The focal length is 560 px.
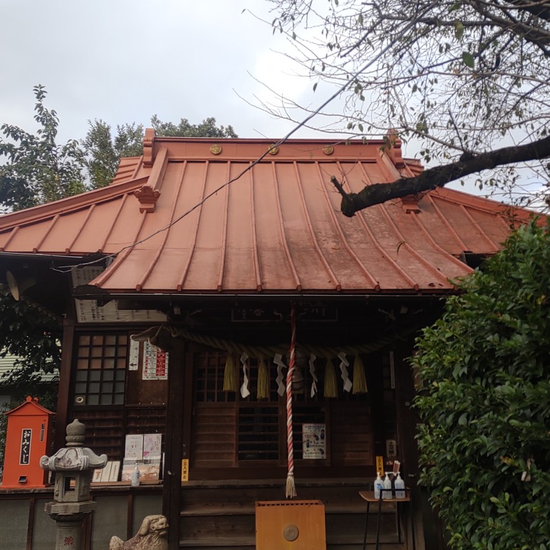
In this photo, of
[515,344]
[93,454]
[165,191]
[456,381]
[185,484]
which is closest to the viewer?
[515,344]

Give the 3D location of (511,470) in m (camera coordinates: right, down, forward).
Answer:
(1.32, 1.09, 3.19)

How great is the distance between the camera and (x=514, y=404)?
118 inches

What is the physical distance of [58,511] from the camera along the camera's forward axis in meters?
6.04

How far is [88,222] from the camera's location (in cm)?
845

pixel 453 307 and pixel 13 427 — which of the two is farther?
pixel 13 427

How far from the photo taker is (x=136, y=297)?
20.5 ft

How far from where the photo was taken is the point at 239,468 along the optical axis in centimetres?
795

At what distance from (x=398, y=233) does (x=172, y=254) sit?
3.40 meters

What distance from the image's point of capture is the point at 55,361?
1319cm

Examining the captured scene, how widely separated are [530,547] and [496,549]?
11.5 inches

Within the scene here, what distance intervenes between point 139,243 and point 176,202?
1811mm

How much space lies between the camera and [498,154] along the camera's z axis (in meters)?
6.79

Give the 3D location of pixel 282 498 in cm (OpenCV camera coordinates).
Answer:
(10, 302, 767)

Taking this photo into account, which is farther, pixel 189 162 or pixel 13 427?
pixel 189 162

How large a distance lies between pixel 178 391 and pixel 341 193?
332cm

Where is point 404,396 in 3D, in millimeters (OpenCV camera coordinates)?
(1699, 1589, 7396)

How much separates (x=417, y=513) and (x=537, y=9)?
5.96 metres

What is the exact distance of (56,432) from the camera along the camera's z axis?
342 inches

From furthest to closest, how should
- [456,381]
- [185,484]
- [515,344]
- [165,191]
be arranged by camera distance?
[165,191]
[185,484]
[456,381]
[515,344]

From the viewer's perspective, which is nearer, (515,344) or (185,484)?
(515,344)

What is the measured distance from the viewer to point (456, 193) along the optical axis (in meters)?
9.45

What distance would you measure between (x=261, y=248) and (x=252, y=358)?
1706 millimetres
